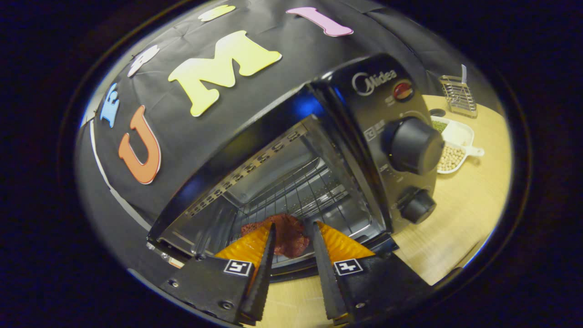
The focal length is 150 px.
For point column 409, row 196 and point column 183, row 155, whose distance to the camera is larger?
It would be point column 183, row 155.
What depth does the camera see point column 294, row 198 at? [m]
That's 0.233 m.
Does point column 232, row 255 fall at a range of less than 0.12 m from the camera?
Yes
Which of these is closer to the viewer: point column 388, row 183 or point column 229, row 85?
Point column 388, row 183 is closest.
How far back from the lens is point column 271, row 183? [m]
Point column 271, row 183 sits about 0.305 m away.
